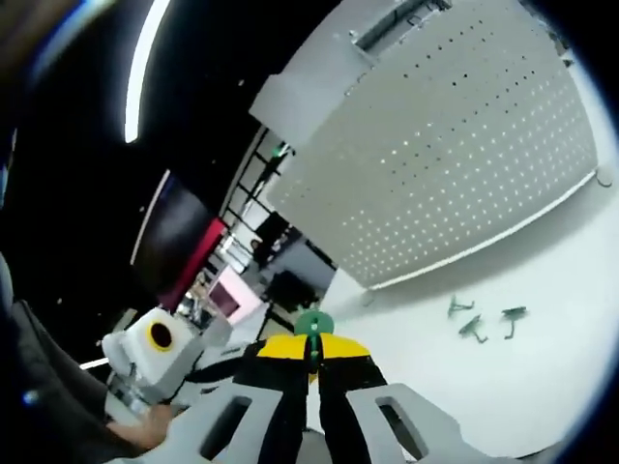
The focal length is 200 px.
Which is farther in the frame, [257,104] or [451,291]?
[257,104]

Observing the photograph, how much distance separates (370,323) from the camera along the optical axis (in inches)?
17.49

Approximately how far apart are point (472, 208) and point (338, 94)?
8.667 ft

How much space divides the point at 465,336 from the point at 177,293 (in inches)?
40.41

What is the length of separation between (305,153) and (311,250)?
212.2 cm

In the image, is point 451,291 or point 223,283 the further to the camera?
point 223,283

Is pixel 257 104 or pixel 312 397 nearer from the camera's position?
pixel 312 397

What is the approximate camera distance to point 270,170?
4.046 meters

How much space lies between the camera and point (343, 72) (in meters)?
1.958

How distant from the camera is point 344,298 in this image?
2.046 ft

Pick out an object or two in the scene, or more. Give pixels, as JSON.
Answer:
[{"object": "table", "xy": [542, 377]}]

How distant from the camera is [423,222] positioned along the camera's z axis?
0.346m

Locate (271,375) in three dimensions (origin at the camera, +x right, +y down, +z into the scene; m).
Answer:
(-0.016, 0.052, 0.065)

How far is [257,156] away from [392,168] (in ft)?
13.471

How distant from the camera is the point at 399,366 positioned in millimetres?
288

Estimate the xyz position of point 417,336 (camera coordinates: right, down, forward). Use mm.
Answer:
(191, 178, 311)

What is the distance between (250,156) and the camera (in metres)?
3.849

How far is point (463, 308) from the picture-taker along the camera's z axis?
26.5cm
